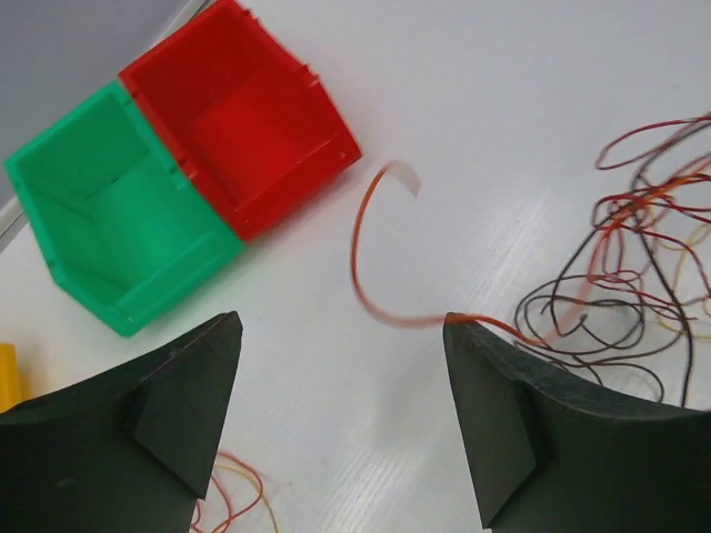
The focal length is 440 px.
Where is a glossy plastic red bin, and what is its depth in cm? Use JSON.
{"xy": [250, 124], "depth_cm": 41.3}
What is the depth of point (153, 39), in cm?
49.6
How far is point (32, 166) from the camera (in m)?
0.366
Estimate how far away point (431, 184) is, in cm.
35.7
